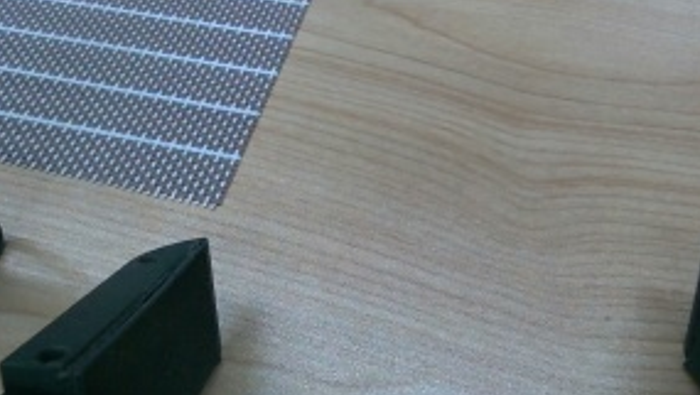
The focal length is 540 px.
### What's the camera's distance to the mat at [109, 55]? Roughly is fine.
The mat at [109, 55] sits about 14 cm away.

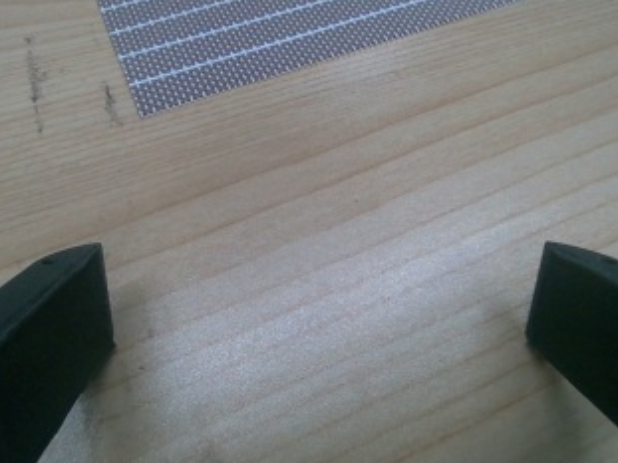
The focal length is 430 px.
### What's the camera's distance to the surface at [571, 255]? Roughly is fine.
The surface at [571, 255] sits about 8 cm away.

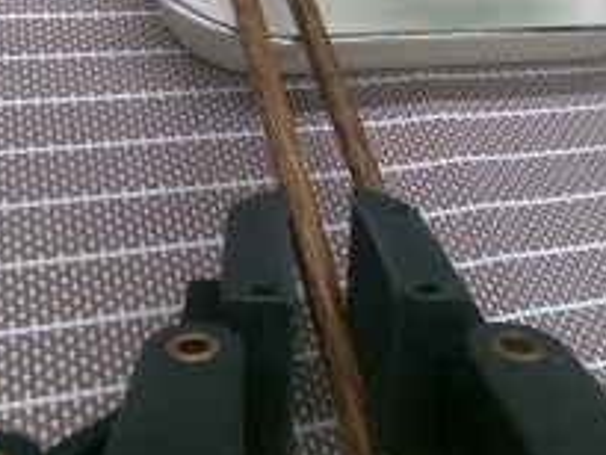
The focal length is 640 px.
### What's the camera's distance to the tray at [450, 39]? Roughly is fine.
The tray at [450, 39] sits about 15 cm away.

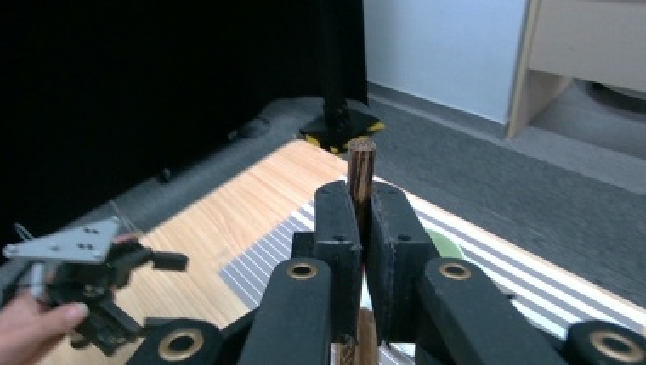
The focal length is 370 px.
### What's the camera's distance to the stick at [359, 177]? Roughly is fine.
The stick at [359, 177] sits about 10 cm away.

